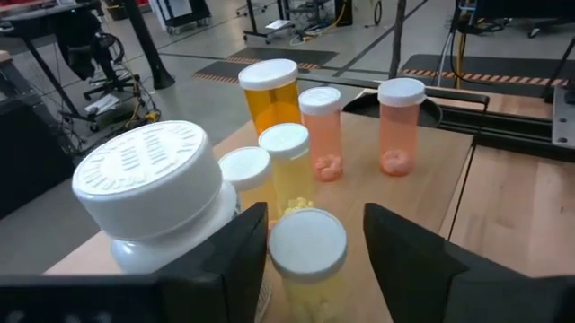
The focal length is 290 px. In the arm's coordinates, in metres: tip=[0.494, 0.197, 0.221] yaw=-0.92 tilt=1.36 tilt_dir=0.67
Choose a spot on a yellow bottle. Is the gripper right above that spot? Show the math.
Yellow bottle: at (308, 249)
Going straight down, the gripper lands at: (316, 214)
Error right in the image ≈ -0.005 m
Error up in the image ≈ -0.019 m
Image right, in the arm's axes = (cos(yaw), sin(yaw)) = (cos(-0.92), sin(-0.92)) = (0.606, -0.796)
Image up, in the arm's axes = (-sin(yaw), cos(yaw)) = (0.796, 0.606)
Move = error right * image right + error up * image up = -0.005 * (0.606, -0.796) + (-0.019) * (0.796, 0.606) = (-0.018, -0.008) m
Target = tip + move = (0.494, 0.197) + (-0.018, -0.008) = (0.476, 0.189) m
Length of the move = sqrt((-0.018)^2 + (-0.008)^2) = 0.01970 m
Lined up (within 0.02 m)? 0.01970 < 0.02, so yes
